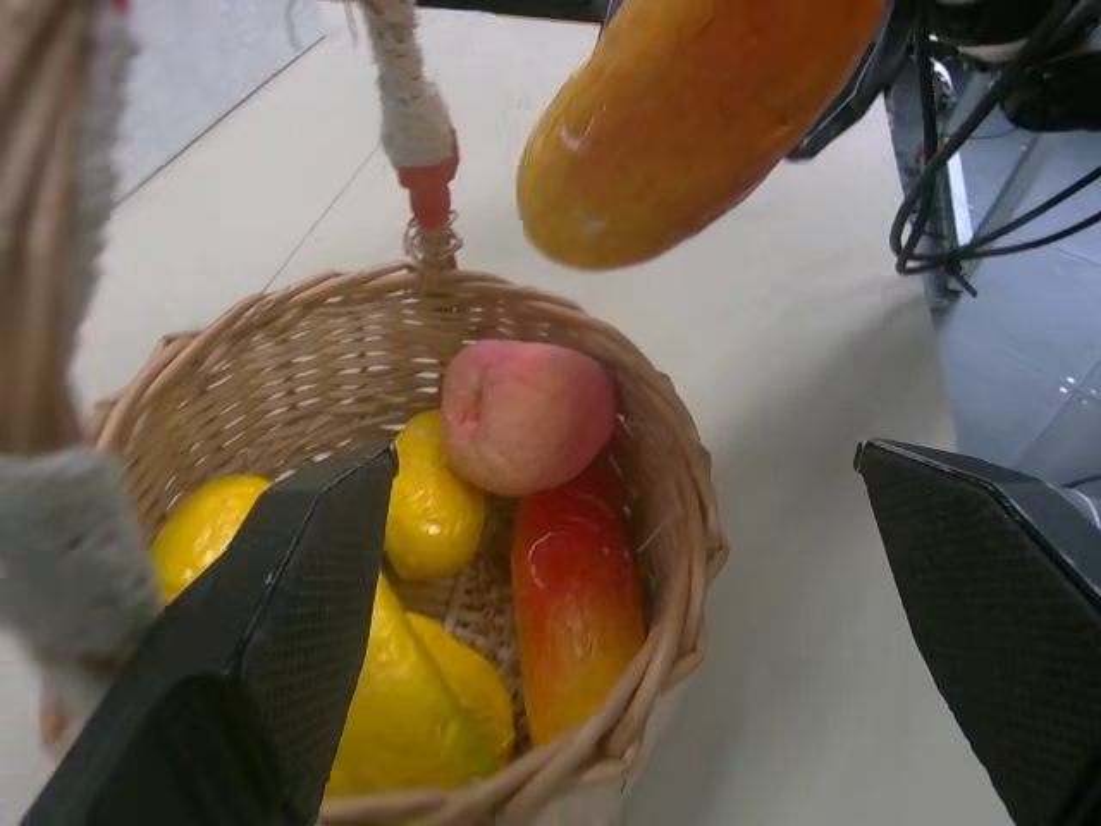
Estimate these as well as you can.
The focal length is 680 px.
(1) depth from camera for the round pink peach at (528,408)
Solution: 24.1 cm.
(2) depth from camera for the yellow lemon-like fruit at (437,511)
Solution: 25.5 cm.
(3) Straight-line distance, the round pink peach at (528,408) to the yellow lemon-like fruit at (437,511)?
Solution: 5.4 cm.
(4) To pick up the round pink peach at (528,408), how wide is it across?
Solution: 6.4 cm.
